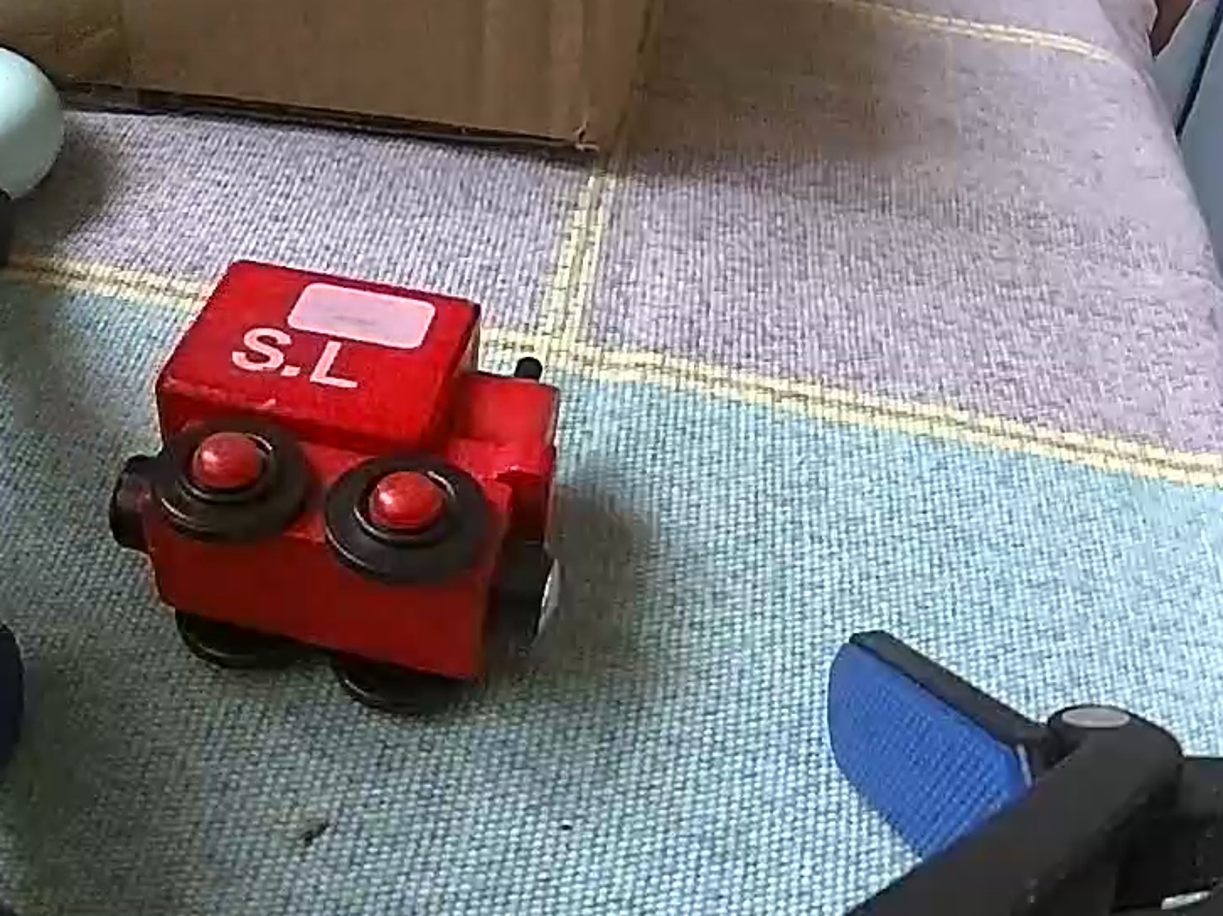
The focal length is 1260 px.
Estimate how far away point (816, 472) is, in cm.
18.2
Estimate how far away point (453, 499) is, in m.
0.14
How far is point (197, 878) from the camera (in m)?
0.13
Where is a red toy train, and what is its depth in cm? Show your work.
Position in the image: (346, 487)
Endpoints: (163, 433), (547, 539)
Apparent size = √((547 - 163)² + (539 - 433)²) = 398 px
Real size ≈ 4.7 cm
Depth = focal length × real size / apparent size = 1260 × 4.7 / 398 = 14.9 cm
